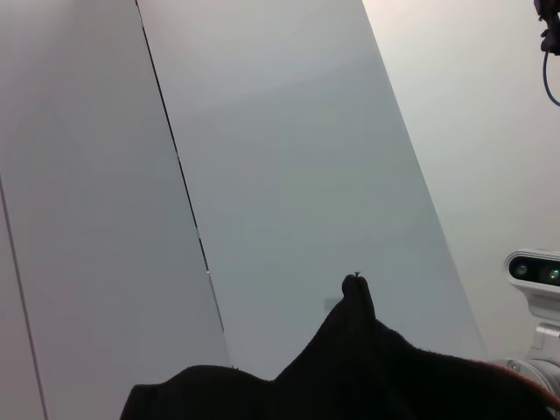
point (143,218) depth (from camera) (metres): 0.839
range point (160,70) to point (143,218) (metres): 0.354
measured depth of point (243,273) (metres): 0.944
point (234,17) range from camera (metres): 1.015
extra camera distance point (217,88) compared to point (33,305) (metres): 0.425
